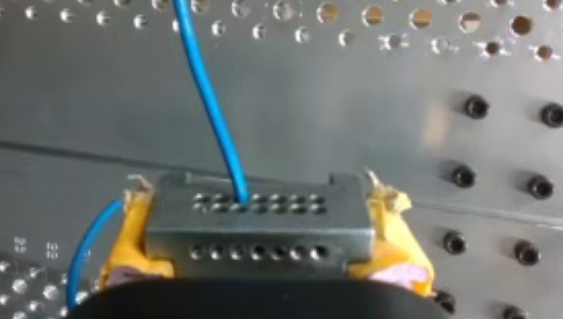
What's the z-distance of the point at (70, 38) from the camera?
Answer:
31.4 cm
What's the distance to the connector located at (255, 223) from the camera position?
Answer:
11.8 cm
How far does the camera sit from the point at (99, 17)?
Answer:
30.9 cm
What's the camera's distance to the point at (81, 204)?
Answer:
32.6 cm
Let me know the depth of the point at (74, 44).
Answer:
31.4 cm
Measure how far the point at (70, 38) and the connector located at (255, 223) are from each other.
Answer:
23.3 cm
Say the depth of the point at (496, 208).
Answer:
27.6 cm
